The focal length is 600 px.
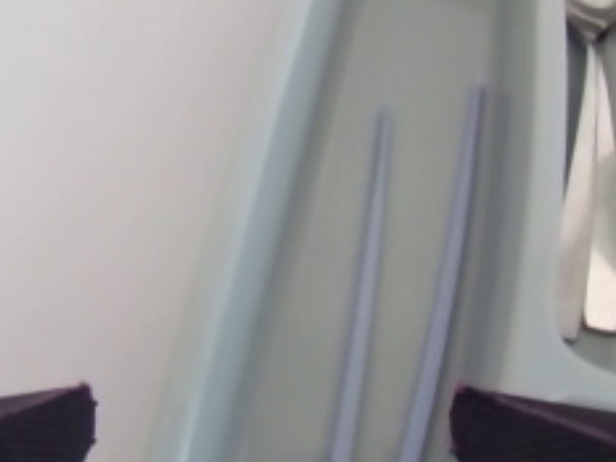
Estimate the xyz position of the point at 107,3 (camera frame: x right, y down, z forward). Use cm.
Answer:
(-9.5, -11.0, 26.4)

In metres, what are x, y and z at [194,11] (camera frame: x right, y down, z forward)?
(-0.051, -0.100, 0.258)

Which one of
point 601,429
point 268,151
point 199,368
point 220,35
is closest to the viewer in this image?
point 601,429

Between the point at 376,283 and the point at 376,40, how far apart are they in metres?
0.108

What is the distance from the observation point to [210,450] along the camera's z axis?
16.2cm

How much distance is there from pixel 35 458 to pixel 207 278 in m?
0.085

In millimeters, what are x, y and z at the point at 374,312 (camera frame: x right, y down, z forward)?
(22, 27, 197)

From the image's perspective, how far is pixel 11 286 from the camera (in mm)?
205

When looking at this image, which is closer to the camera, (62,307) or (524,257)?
(524,257)

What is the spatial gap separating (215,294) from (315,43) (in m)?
0.101

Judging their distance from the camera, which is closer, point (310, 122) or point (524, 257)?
point (524, 257)

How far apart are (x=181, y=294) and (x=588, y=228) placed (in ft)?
0.484

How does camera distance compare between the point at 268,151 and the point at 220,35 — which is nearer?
the point at 268,151

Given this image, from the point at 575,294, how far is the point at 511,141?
0.188 ft

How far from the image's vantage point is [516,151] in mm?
183

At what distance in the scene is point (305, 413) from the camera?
184 mm

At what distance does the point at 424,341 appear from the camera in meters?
0.192

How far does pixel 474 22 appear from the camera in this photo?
9.78 inches

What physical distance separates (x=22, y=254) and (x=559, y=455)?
0.200 metres

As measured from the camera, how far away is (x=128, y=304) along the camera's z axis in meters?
0.201

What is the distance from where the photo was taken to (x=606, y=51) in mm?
237

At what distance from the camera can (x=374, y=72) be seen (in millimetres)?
238

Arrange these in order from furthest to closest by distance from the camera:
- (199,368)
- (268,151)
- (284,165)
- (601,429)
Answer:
(284,165) > (268,151) > (199,368) > (601,429)
